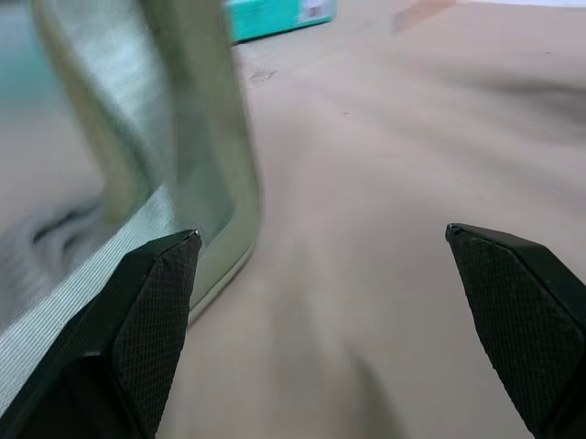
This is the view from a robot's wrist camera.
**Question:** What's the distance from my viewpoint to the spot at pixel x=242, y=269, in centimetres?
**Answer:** about 18.5 centimetres

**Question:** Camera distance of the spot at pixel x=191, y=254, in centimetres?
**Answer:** about 9.5 centimetres

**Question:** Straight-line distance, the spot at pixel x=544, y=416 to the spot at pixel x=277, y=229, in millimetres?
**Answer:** about 152 millimetres

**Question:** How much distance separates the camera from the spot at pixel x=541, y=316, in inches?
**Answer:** about 2.5 inches

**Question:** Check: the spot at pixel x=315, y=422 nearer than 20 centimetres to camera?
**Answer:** yep

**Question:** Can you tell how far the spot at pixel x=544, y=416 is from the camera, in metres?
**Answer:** about 0.064 metres

